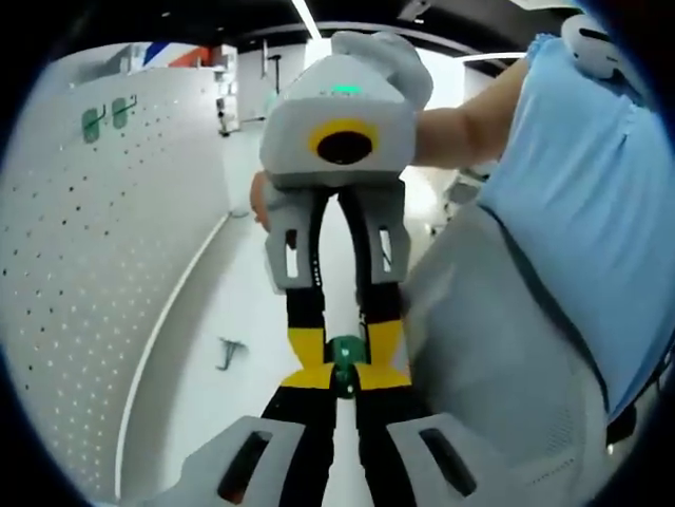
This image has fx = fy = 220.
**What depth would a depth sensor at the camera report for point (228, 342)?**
10.0 inches

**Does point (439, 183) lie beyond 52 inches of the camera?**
yes

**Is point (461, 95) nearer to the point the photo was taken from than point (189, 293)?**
no

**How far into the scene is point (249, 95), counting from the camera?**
135.7 inches

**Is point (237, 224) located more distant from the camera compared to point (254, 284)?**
yes

